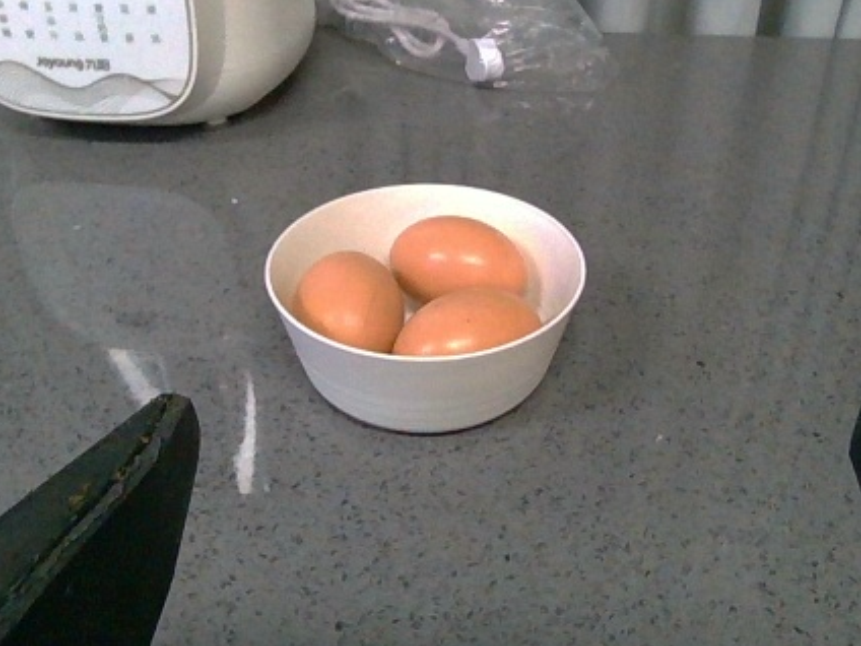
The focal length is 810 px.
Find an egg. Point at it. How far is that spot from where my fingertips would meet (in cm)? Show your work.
Where the fingertips would meet: pixel (507, 417), depth: about 10.0 cm
Egg: pixel (476, 317), depth: about 27.5 cm
Forward = object depth - fingertip depth = 27.5 - 10.0 = 17.5 cm
Right of the fingertips: about 0.3 cm
Down from the fingertips: about 0.5 cm
Straight-line distance = sqrt(forward^2 + right^2 + down^2) = sqrt(17.5^2 + 0.3^2 + 0.5^2) = 17.5 cm
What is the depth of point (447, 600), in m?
0.23
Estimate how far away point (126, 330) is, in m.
0.34
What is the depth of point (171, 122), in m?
0.50
